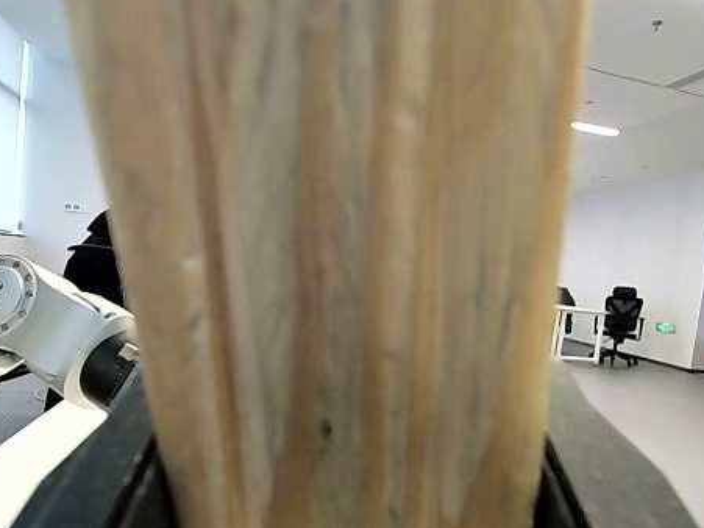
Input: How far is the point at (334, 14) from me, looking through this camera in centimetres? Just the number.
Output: 4.5
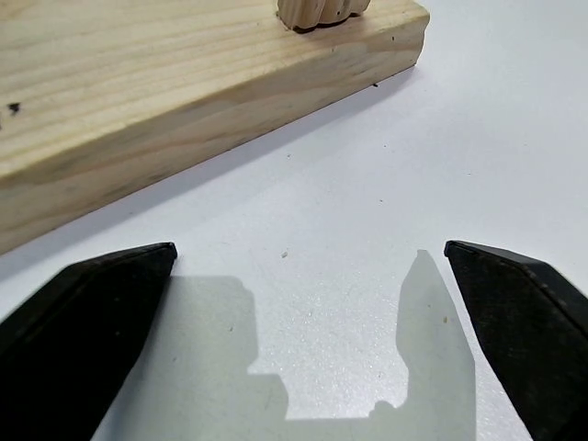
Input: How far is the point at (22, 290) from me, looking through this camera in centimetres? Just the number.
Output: 9.0
